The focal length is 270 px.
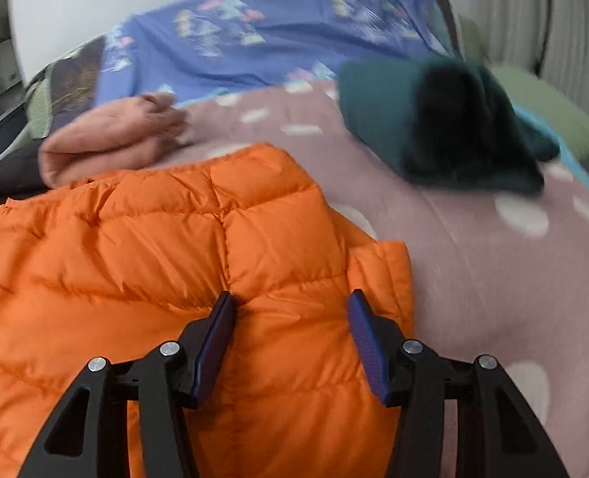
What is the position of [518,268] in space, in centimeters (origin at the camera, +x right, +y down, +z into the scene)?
(18.1, 2.5, 15.8)

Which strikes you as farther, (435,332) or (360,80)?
(360,80)

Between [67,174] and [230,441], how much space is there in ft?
1.35

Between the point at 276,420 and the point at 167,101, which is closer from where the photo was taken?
the point at 276,420

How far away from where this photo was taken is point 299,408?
0.287 ft

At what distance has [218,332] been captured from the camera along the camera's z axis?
3.70 inches

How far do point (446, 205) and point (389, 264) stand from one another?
12.7cm

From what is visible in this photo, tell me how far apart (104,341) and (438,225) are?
0.785 feet

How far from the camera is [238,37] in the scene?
76.2cm

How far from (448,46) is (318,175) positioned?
102.6 cm

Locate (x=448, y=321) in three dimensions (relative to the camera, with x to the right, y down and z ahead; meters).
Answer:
(0.098, 0.053, 0.144)

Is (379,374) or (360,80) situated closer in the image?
(379,374)

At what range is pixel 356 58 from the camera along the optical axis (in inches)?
30.83

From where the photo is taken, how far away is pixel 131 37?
28.74 inches

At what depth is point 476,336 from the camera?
5.23 inches

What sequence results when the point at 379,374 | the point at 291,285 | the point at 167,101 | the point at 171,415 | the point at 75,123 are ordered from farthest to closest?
1. the point at 167,101
2. the point at 75,123
3. the point at 291,285
4. the point at 379,374
5. the point at 171,415

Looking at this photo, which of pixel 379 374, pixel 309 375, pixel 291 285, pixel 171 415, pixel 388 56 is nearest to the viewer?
pixel 171 415

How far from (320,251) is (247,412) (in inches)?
3.30

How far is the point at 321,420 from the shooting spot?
0.274 ft

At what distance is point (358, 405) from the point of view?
87 mm

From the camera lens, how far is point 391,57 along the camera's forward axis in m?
0.76

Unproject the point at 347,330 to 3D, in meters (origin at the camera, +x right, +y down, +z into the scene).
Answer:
(0.024, 0.041, 0.113)

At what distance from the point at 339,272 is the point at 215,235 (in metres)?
0.07
